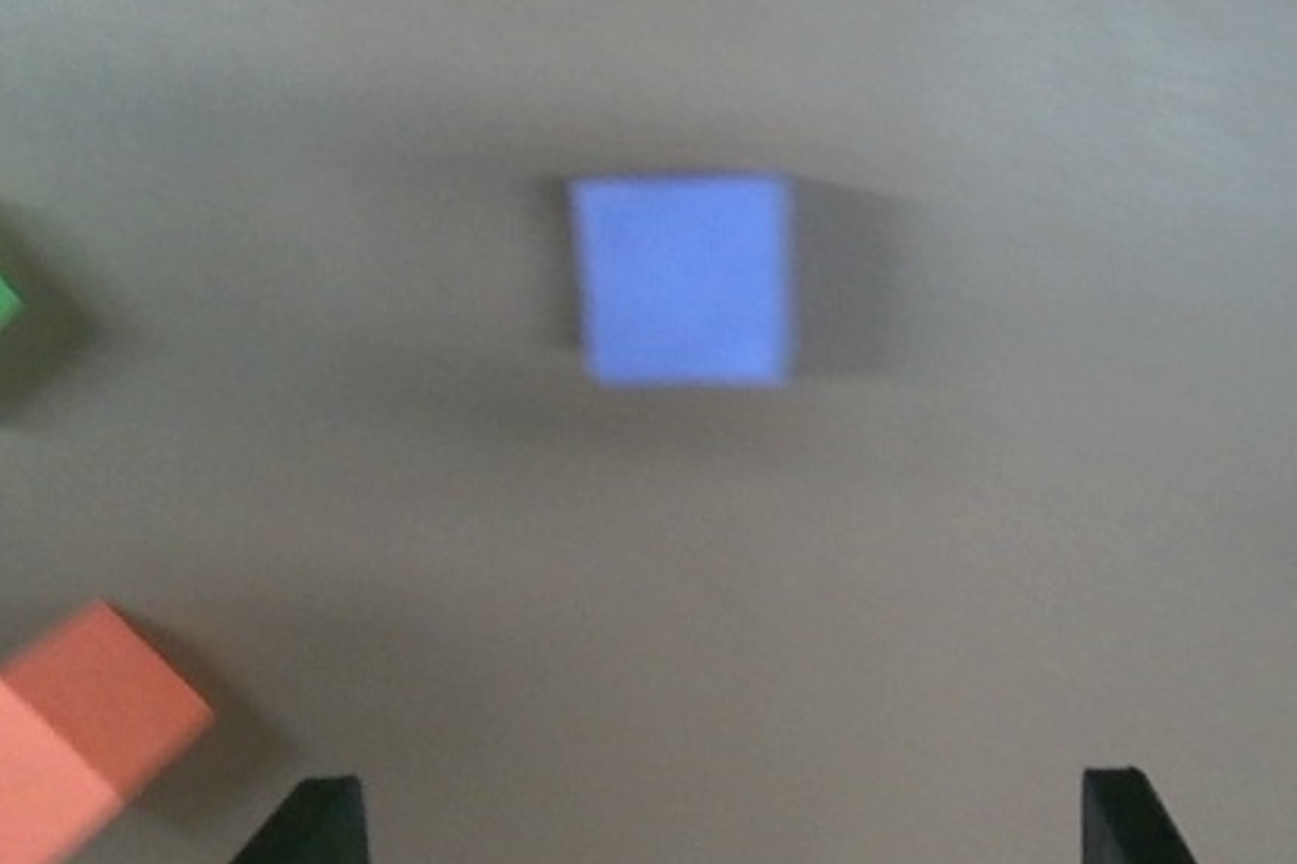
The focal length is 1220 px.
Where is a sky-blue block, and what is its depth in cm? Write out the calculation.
Position in the image: (686, 262)
Edge pixels: (579, 279), (789, 279)
Span in the image = 789 - 579 = 210 px
Real span ~ 6.4 cm
Distance from the camera = focal length * real span / span in the image = 1220 * 6.4 / 210 = 37.2 cm
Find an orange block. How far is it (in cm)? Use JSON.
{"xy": [51, 746], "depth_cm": 40.4}
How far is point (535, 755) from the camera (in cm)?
46.3
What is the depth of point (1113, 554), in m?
0.44
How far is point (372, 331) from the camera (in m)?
0.43
